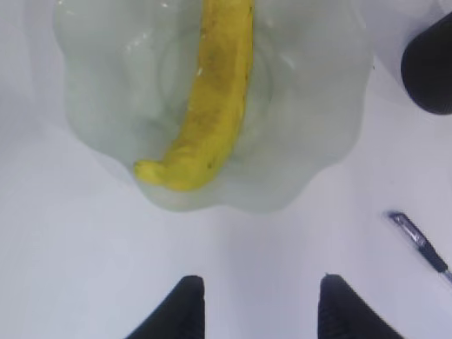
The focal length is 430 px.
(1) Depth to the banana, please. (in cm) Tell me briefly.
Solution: The banana lies at roughly 26.8 centimetres from the camera.
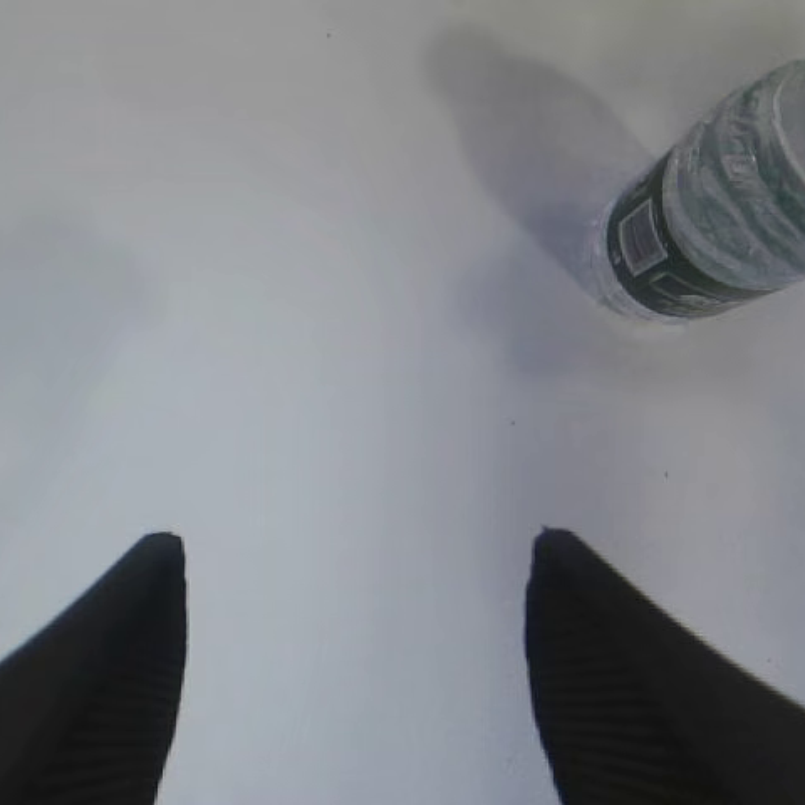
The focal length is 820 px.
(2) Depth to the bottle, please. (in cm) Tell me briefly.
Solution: The bottle lies at roughly 22.7 centimetres from the camera.
